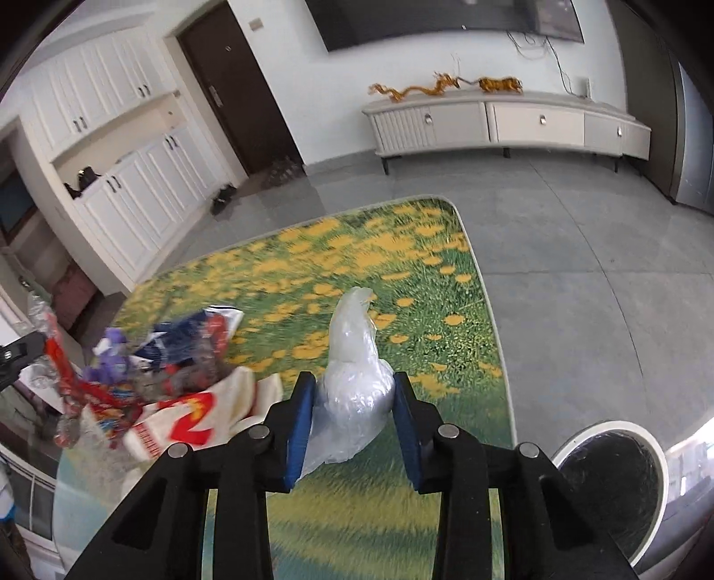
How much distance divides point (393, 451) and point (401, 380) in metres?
0.053

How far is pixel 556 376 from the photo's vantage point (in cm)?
50.7

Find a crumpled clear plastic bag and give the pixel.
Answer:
(357, 357)

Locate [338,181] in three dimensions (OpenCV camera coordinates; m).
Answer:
(-0.088, -0.802, 1.572)

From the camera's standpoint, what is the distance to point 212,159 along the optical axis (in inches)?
84.39

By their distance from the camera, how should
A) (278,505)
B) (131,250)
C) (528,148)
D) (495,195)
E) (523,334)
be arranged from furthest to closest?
(131,250) → (528,148) → (495,195) → (523,334) → (278,505)

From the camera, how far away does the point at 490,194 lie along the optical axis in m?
1.045

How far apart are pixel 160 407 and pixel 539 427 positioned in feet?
2.139

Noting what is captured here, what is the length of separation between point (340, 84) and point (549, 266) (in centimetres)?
150.4

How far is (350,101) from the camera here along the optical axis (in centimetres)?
132.2

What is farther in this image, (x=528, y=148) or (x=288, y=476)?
(x=528, y=148)

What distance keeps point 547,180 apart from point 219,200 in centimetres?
243.0

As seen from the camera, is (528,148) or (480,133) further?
(528,148)

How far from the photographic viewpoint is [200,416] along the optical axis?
0.166 meters

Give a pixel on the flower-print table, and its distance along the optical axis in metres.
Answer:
(446, 250), 0.216 metres

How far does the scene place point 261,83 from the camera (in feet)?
5.531

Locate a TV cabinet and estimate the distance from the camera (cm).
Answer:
(504,121), 99.2 cm

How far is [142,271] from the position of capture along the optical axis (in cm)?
161.8

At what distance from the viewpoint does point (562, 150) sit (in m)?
1.171

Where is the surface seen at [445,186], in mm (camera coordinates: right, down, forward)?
(448, -601, 1179)
